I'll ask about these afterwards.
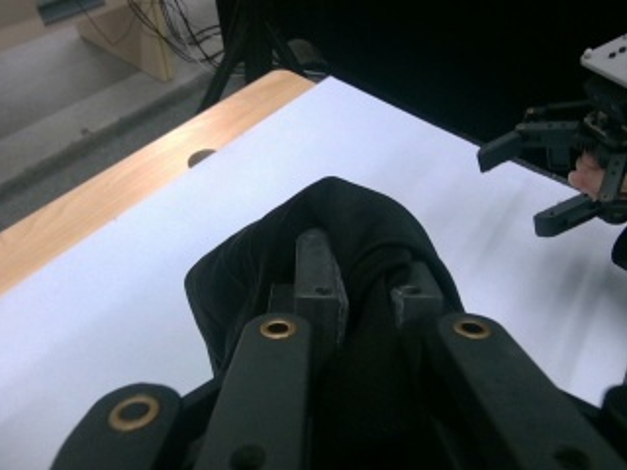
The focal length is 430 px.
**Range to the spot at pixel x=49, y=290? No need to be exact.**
Approximately 0.4 metres

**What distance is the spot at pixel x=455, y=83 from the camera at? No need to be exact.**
Approximately 1.3 metres

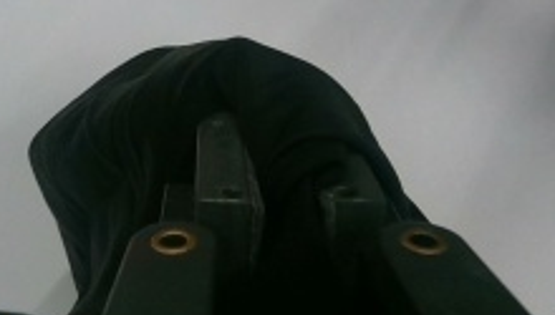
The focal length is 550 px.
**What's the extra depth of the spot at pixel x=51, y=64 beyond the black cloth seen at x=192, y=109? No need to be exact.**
Approximately 0.2 metres

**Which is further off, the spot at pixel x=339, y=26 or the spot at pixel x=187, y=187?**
The spot at pixel x=339, y=26

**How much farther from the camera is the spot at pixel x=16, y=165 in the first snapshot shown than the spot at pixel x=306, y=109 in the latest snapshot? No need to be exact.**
1.3 metres

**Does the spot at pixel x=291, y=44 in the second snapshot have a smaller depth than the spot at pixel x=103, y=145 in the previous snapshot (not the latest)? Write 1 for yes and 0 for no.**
1

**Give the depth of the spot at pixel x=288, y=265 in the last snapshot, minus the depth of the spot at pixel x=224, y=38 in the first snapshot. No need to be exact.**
-1.4 metres

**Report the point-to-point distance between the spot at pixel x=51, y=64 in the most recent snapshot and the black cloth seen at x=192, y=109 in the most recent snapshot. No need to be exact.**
Approximately 0.2 metres

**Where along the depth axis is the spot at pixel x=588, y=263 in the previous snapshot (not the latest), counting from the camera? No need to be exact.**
Approximately 0.5 metres

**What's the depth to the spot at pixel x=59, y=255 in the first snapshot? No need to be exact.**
Approximately 0.4 metres

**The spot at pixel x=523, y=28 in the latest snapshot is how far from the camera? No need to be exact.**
Approximately 0.4 metres

